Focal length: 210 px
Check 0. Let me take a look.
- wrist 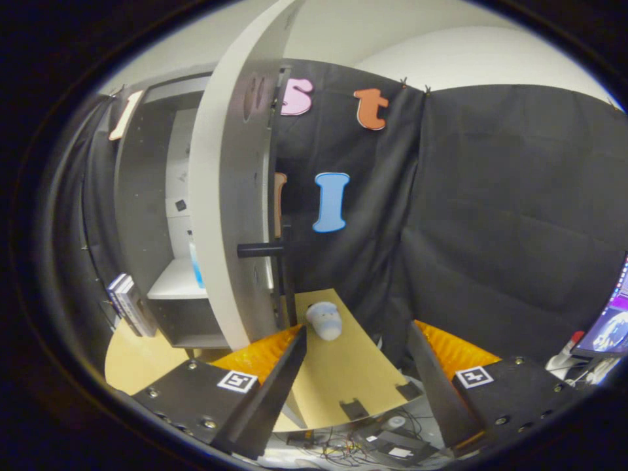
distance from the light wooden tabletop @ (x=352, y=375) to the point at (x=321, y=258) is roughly 25.5 in
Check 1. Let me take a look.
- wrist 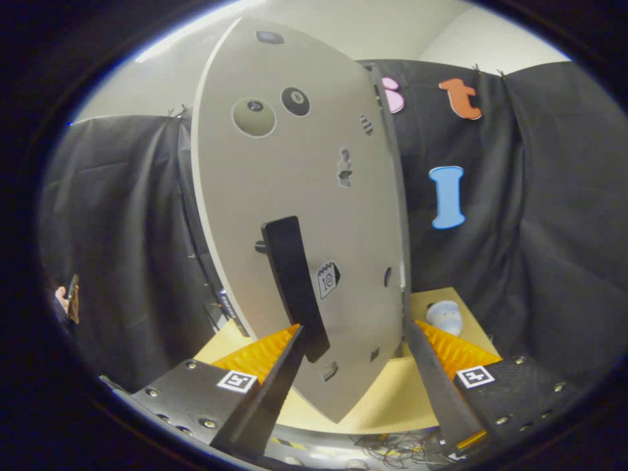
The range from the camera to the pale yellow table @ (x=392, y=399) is 15.0 in.
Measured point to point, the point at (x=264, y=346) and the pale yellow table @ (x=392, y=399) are 21.7 in apart.
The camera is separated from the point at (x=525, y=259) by 24.9 in.
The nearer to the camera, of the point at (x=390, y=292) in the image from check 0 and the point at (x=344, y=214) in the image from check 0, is the point at (x=344, y=214) in the image from check 0.
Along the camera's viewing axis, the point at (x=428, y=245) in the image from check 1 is 34.3 in out.
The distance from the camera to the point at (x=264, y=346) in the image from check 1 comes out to 4.4 in.
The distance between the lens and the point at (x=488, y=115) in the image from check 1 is 21.3 in.
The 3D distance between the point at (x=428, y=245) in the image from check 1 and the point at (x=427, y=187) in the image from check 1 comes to 12.1 in.
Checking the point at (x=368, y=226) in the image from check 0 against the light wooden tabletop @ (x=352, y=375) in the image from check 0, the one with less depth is the light wooden tabletop @ (x=352, y=375) in the image from check 0.
